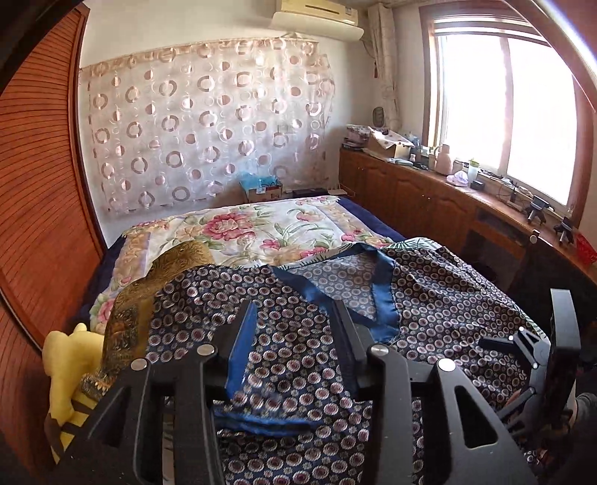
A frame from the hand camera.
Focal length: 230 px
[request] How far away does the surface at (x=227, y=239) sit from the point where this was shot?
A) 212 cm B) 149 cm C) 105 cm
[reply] C) 105 cm
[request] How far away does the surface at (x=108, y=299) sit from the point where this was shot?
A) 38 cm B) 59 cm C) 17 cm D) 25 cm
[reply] B) 59 cm
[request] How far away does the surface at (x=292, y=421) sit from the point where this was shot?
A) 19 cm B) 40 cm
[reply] A) 19 cm
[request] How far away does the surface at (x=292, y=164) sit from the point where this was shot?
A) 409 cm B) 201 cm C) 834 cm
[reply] B) 201 cm
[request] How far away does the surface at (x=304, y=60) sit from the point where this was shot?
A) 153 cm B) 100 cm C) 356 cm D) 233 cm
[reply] A) 153 cm
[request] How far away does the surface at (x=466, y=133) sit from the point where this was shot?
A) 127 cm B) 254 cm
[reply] A) 127 cm
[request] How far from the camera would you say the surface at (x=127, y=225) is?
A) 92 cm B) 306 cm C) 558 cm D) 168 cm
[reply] D) 168 cm
